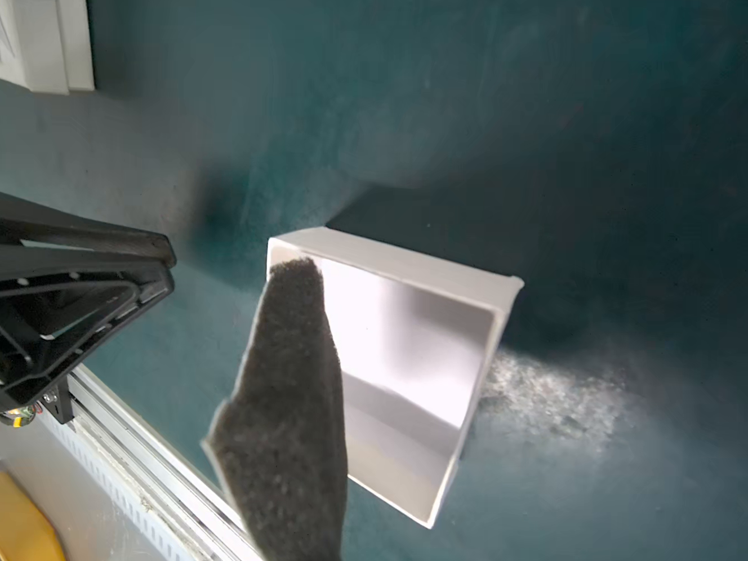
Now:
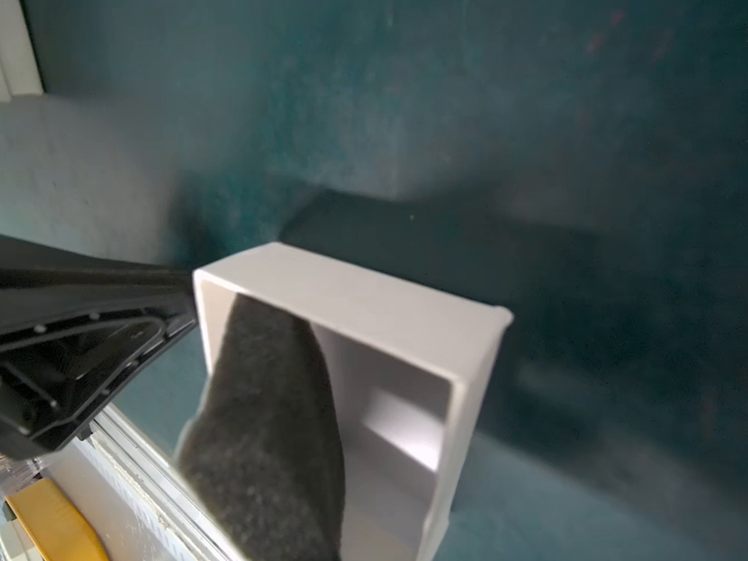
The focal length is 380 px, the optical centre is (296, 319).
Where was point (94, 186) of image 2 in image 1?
[132, 176]
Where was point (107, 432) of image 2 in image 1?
[91, 414]
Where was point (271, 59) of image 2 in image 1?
[329, 95]
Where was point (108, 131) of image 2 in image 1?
[159, 130]
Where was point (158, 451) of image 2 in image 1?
[149, 429]
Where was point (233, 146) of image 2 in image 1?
[283, 157]
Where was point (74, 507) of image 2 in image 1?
[32, 501]
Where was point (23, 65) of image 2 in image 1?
[81, 63]
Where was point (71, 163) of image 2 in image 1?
[111, 153]
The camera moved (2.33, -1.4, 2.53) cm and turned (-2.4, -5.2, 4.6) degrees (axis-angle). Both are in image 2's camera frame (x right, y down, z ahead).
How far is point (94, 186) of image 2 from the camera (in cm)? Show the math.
In image 1: (132, 176)
Lens distortion: small, but non-square pixels can throw off triangulation
Estimated depth ~ 18.8 cm
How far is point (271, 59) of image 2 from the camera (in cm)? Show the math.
In image 1: (329, 95)
Lens distortion: small, but non-square pixels can throw off triangulation
Estimated depth ~ 10.0 cm
